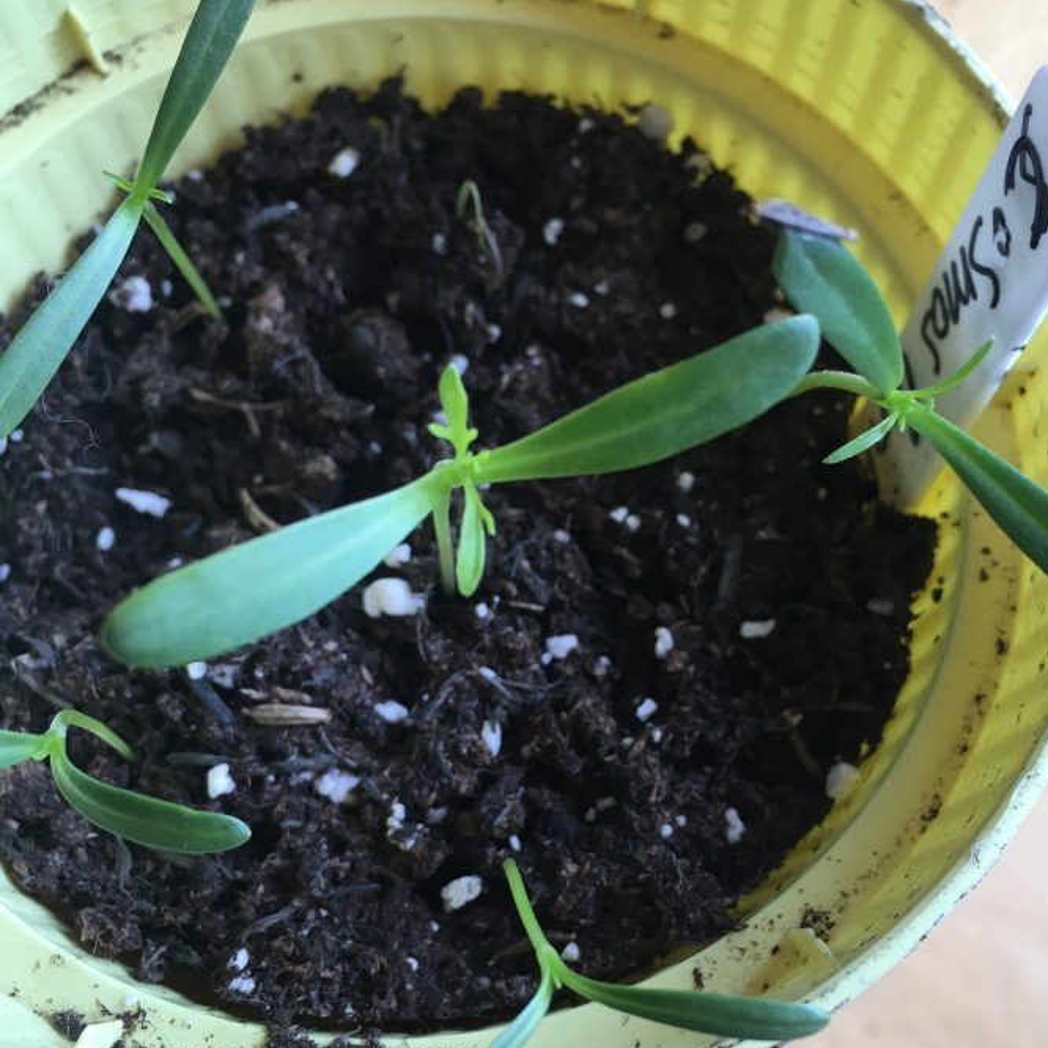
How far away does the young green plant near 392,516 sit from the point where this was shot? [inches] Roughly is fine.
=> 6 in
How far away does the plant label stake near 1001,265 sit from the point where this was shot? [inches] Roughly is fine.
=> 7 in
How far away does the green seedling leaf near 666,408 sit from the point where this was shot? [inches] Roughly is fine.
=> 6 in
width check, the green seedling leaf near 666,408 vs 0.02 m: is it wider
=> no
